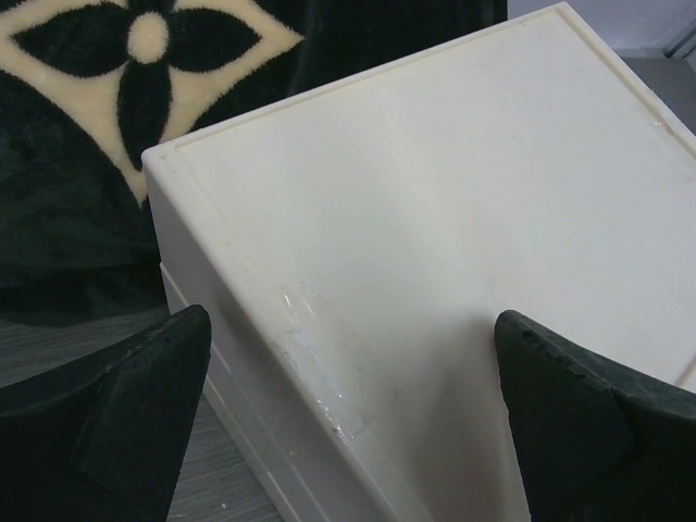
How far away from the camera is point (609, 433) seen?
8.0cm

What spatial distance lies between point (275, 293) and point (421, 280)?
1.81 inches

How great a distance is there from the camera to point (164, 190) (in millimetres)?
141

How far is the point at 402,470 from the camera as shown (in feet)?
0.398

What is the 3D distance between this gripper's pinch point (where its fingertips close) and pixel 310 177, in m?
0.047

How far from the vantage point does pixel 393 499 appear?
11.8cm

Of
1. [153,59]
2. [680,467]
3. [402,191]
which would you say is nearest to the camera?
[680,467]

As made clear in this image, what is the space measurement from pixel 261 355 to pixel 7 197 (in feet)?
0.614

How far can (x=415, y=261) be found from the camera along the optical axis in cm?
15.0

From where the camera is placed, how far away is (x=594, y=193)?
0.188m

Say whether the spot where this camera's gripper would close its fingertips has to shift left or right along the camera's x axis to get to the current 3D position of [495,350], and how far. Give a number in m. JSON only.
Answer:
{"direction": "right", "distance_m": 0.046}

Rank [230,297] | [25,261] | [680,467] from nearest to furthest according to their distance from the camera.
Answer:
[680,467]
[230,297]
[25,261]

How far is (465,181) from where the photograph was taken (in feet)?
0.562

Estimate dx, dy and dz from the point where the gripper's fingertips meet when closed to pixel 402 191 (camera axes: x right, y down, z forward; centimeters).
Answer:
(1.9, -4.2, 1.1)

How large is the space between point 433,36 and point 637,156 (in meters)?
0.140

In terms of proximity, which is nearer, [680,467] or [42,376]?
[680,467]

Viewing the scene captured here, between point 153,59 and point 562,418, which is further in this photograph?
point 153,59

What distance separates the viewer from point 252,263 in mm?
135

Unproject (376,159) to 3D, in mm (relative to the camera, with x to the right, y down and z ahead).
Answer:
(10, -35, 163)

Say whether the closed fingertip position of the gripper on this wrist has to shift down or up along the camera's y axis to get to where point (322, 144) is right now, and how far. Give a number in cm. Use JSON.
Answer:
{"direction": "up", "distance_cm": 5.8}

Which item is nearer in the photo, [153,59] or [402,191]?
[402,191]

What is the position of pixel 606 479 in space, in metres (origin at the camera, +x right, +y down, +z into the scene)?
(0.045, 0.038, 0.080)

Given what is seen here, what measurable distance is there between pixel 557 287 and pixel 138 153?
0.698 ft

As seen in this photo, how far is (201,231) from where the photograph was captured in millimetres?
136

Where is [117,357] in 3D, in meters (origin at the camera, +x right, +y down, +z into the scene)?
(-0.048, 0.020, 0.099)

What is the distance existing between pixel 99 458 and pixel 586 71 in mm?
245

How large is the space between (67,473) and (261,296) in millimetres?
64
